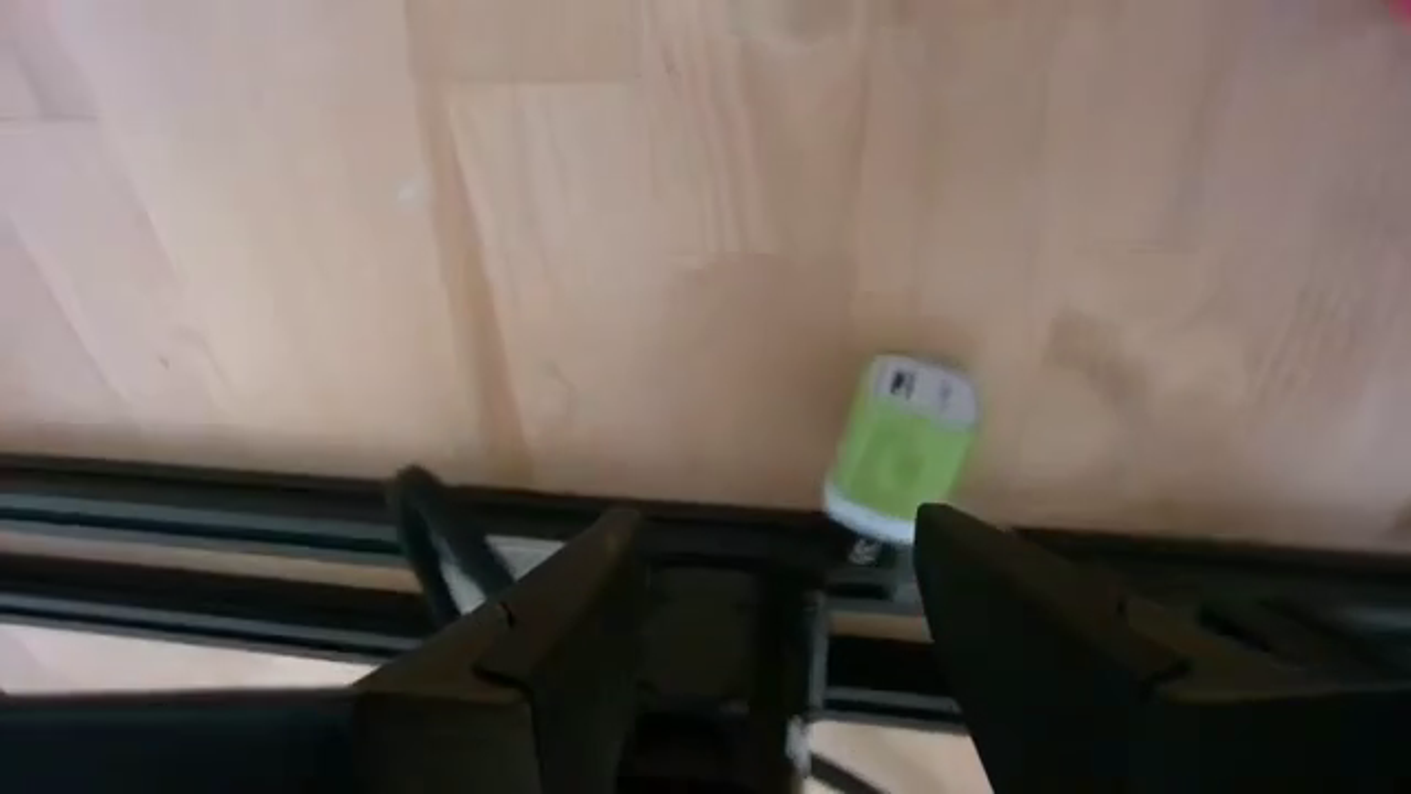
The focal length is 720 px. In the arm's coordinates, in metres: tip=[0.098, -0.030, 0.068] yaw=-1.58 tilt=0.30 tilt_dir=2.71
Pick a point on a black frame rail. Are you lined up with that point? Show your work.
Black frame rail: at (263, 497)
Spot straight below the gripper: (796, 285)
Gap right in the image ≈ -0.172 m
Gap up in the image ≈ -0.083 m
Image right, in the arm's axes = (cos(yaw), sin(yaw)) = (cos(-1.58), sin(-1.58)) = (-0.009, -1.000)
Image up, in the arm's axes = (-sin(yaw), cos(yaw)) = (1.000, -0.009)
Move = gap right × image right + gap up × image up = -0.172 × (-0.009, -1.000) + (-0.083) × (1.000, -0.009) = (-0.081, 0.173) m
Goal = tip + move = (0.098, -0.030) + (-0.081, 0.173) = (0.017, 0.143) m
Length of the move = √((-0.081)² + 0.173²) = 0.191 m
Lined up (within 0.02 m)? 0.191 ≥ 0.02, so no
